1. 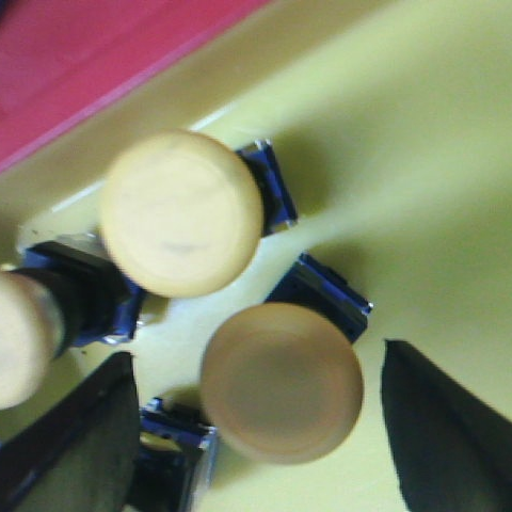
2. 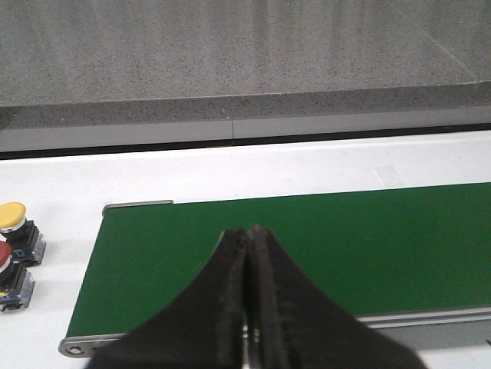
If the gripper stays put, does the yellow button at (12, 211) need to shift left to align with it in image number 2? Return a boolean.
False
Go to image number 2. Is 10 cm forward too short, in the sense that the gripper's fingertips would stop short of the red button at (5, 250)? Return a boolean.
True
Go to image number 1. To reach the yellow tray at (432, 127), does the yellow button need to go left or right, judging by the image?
right
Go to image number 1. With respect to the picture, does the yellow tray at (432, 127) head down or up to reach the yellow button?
down
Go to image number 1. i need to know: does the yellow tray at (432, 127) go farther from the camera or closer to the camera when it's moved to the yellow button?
closer
